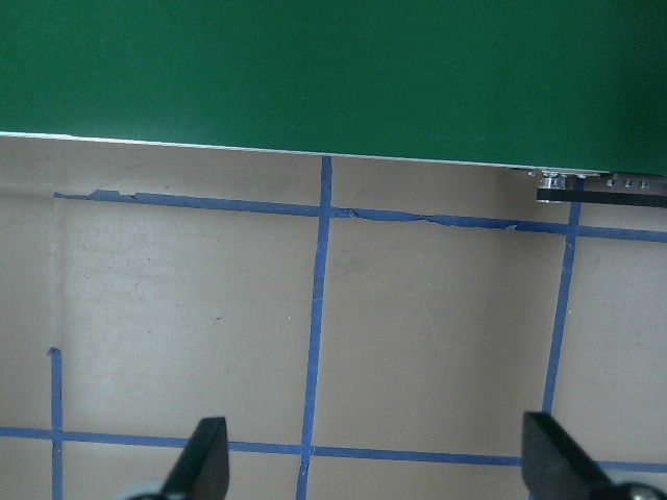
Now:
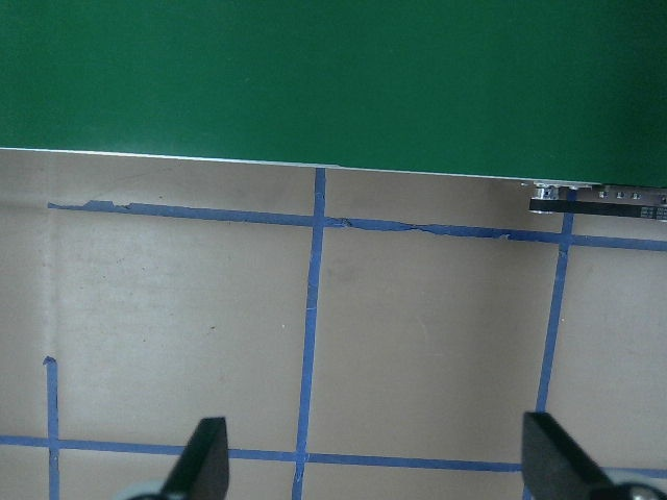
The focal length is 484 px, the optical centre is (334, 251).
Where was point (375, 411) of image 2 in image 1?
[381, 404]
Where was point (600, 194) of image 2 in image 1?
[608, 182]
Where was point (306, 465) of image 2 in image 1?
[312, 458]
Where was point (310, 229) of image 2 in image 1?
[316, 220]
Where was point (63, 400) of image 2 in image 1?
[67, 391]
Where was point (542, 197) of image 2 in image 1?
[549, 186]
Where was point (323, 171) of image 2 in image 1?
[329, 160]
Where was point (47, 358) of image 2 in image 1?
[51, 349]
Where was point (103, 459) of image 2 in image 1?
[107, 452]
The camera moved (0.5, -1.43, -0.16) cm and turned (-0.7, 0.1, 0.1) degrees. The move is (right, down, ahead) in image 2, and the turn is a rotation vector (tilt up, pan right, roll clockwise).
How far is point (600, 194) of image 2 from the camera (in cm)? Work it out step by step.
Same point in image 1: (608, 182)
Lens distortion: small
Without the rotation = (608, 182) rotated by (0.7, -0.1, -0.1) degrees = (607, 176)
Shift in y = 176 - 194 = -18 px
Pixels from centre = 176 - 251 = -75 px
Depth = (focal length × move down - pixels from centre × move ahead) / shift = (484 × (-1.43) - (-75) × (-0.16)) / (-18) = (-692.12 - 12) / (-18) = -704.12 / (-18) = 39.1 cm
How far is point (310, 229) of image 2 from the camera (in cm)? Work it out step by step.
Same point in image 1: (316, 220)
Lens distortion: small
Without the rotation = (316, 220) rotated by (0.7, -0.1, -0.1) degrees = (315, 214)
Shift in y = 214 - 229 = -15 px
Pixels from centre = 214 - 251 = -37 px
Depth = (focal length × move down - pixels from centre × move ahead) / shift = (484 × (-1.43) - (-37) × (-0.16)) / (-15) = (-692.12 - 5.92) / (-15) = -698.04 / (-15) = 46.5 cm
